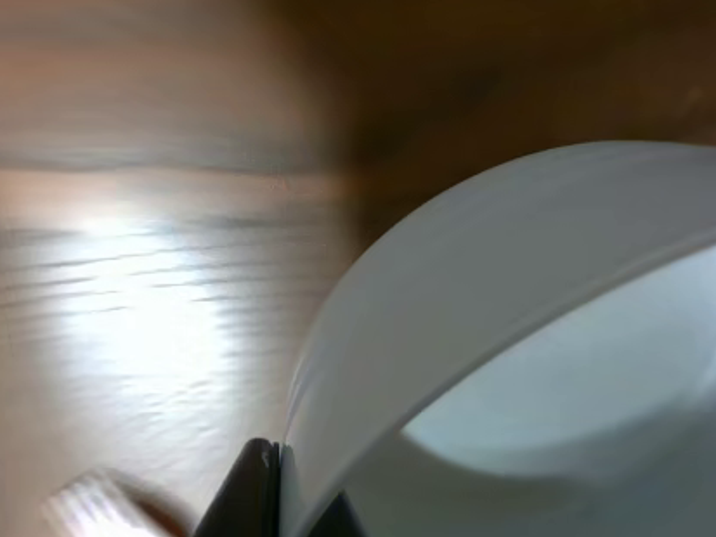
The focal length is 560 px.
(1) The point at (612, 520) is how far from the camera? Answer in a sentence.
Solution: The point at (612, 520) sits 15.0 cm from the camera.
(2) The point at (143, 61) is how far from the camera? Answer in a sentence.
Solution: The point at (143, 61) sits 11.5 cm from the camera.
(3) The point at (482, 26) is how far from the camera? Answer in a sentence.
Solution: The point at (482, 26) sits 12.4 cm from the camera.
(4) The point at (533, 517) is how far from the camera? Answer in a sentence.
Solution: The point at (533, 517) sits 15.1 cm from the camera.
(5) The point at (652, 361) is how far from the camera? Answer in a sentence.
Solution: The point at (652, 361) sits 14.8 cm from the camera.
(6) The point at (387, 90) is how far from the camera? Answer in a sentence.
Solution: The point at (387, 90) sits 12.7 cm from the camera.
